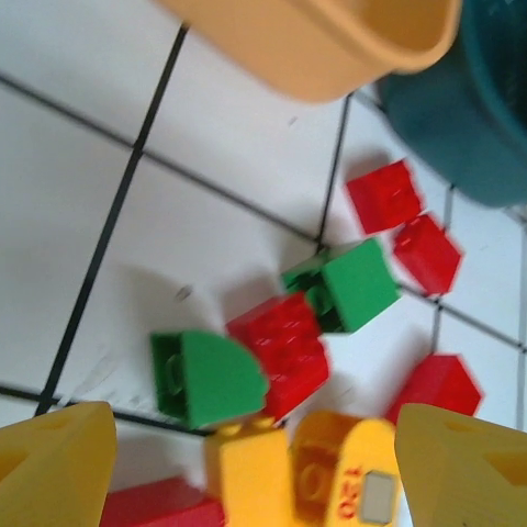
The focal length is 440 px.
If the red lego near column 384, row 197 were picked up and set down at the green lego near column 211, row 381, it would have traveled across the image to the left.
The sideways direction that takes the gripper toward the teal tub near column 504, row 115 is right.
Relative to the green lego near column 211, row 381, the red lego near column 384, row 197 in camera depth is farther.
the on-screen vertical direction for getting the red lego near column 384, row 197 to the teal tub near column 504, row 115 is up
